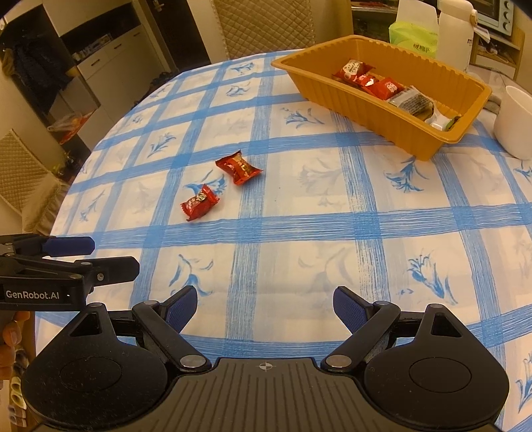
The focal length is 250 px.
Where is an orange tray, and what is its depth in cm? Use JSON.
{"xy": [457, 93], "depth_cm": 24.8}
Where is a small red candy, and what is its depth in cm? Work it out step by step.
Pixel: (198, 206)
Edges: (186, 214), (213, 191)
Size in the image = √((213 − 186)² + (214 − 191)²) = 35 px
True size ≈ 3.7 cm
Distance = focal length × true size ÷ size in the image = 250 × 3.7 ÷ 35 = 26.4 cm
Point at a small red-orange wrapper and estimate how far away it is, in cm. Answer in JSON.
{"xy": [233, 164], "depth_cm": 26.5}
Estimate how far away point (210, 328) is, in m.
0.196
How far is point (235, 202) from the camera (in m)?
0.260
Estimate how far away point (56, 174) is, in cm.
150.3
